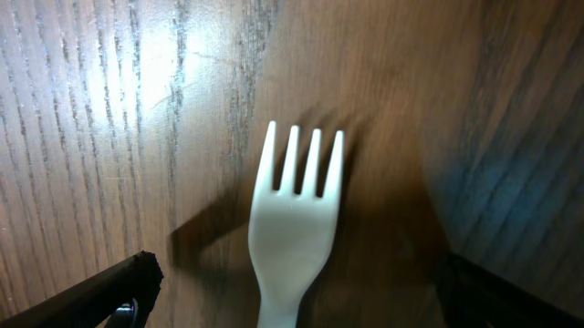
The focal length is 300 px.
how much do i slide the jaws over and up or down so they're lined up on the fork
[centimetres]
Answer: right by 0.1 cm, up by 1.9 cm
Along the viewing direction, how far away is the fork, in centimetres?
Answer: 8.8 cm
